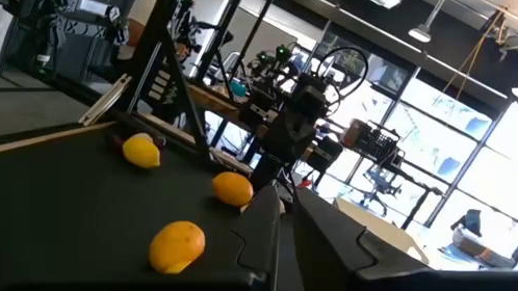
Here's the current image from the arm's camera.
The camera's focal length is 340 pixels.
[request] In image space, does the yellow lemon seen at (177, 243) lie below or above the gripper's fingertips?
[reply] Below
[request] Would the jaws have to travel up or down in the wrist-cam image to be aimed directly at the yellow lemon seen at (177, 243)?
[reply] Down
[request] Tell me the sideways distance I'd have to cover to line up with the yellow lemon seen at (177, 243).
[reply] Left by 102 mm
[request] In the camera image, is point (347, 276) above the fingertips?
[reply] No
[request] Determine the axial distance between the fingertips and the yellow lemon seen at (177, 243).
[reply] 209 mm
